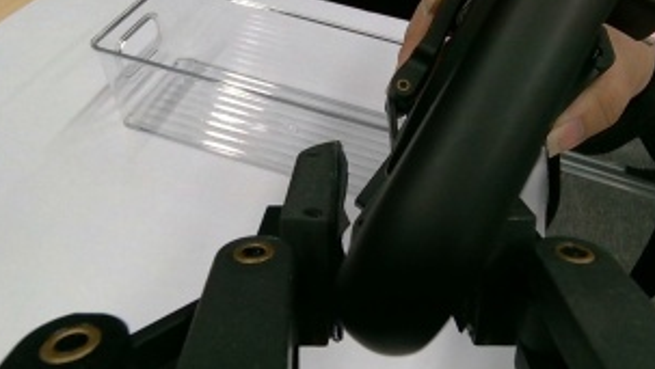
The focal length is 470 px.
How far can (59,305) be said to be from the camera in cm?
28.1

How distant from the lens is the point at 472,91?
0.214 ft

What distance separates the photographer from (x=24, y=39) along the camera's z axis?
43.0 centimetres

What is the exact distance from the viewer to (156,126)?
0.374m

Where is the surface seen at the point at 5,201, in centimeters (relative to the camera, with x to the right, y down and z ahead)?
(-21.2, 1.1, 32.2)

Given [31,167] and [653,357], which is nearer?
[653,357]

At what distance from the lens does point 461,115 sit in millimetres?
66

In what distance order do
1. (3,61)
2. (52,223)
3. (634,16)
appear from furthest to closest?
(3,61) → (52,223) → (634,16)

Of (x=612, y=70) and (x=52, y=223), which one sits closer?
(x=612, y=70)

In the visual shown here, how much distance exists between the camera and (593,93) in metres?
0.189

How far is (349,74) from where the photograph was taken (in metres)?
0.432

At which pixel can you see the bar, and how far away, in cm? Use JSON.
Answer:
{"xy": [485, 87], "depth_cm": 6.5}

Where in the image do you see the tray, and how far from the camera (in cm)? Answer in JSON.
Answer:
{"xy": [150, 16], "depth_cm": 37.6}

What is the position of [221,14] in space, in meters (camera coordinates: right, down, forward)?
(-0.092, -0.150, 0.418)

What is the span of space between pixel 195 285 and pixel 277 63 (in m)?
0.227

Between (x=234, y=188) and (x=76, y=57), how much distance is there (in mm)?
205

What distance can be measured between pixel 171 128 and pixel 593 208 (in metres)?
1.140

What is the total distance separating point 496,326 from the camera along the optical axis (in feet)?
0.279

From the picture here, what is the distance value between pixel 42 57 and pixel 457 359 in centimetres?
41.1
